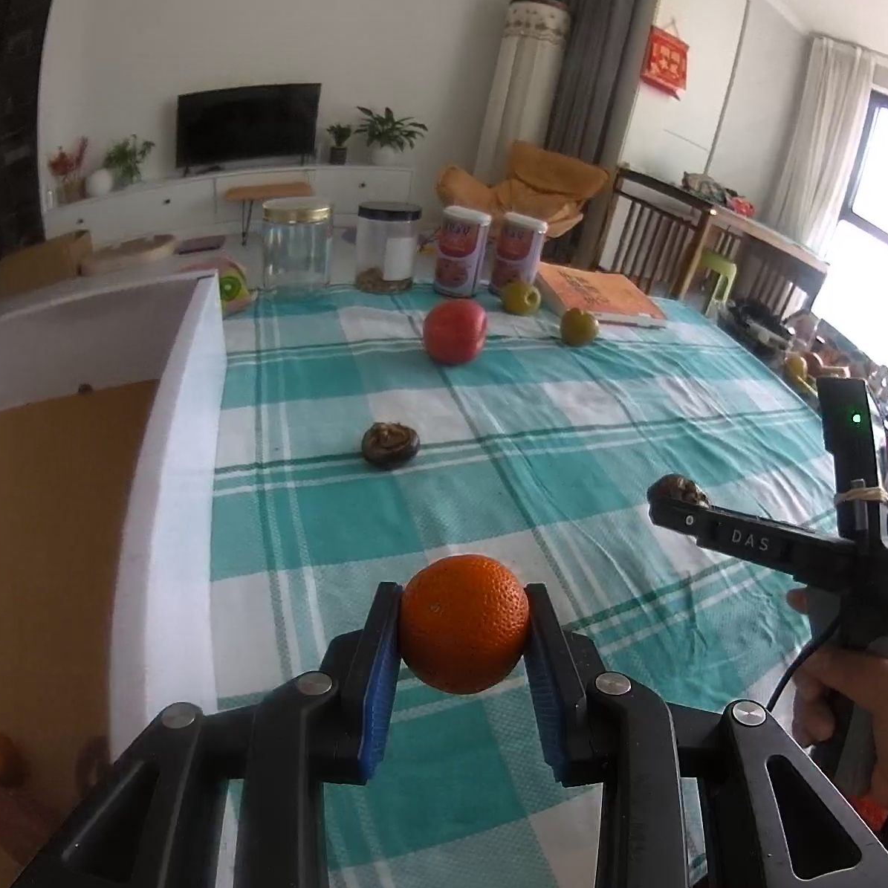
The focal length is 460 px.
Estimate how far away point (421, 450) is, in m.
0.37
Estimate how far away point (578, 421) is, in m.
0.43
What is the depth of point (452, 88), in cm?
211.6
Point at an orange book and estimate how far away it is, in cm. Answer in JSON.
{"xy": [611, 296], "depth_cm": 66.0}
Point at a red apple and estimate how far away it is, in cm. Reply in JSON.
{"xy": [454, 327], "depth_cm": 42.8}
